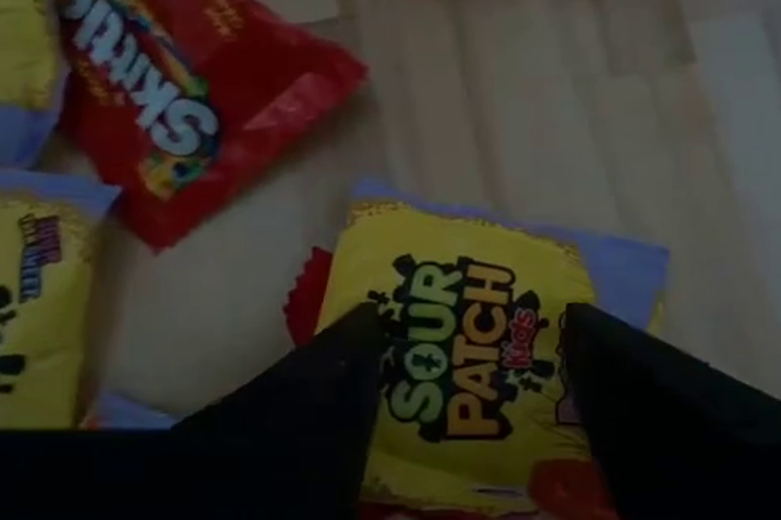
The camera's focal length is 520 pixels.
<question>Pushing the red candy packet at pixel (208, 82) rightward: does that bring it nearer the image centre?
(A) yes (B) no</question>
<answer>A</answer>
<question>Suppose a hand presses on the camera-view left side of the yellow candy packet at pixel (5, 219) and shoves it sideways; will the yellow candy packet at pixel (5, 219) go toward the gripper or away from the gripper?
(A) away from the gripper (B) toward the gripper</question>
<answer>B</answer>
<question>To reach the yellow candy packet at pixel (5, 219) from the image centre, should the gripper move away from or towards the image's left edge?
(A) towards (B) away from</question>
<answer>A</answer>
<question>A curtain is lowered over the photo from its top edge. Which of the yellow candy packet at pixel (5, 219) or the red candy packet at pixel (208, 82) gets covered first?
(A) the yellow candy packet (B) the red candy packet</question>
<answer>B</answer>
<question>If you cut the picture in two and binned the half without the red candy packet at pixel (208, 82), which half, left or right, did you bin?
(A) left (B) right</question>
<answer>B</answer>
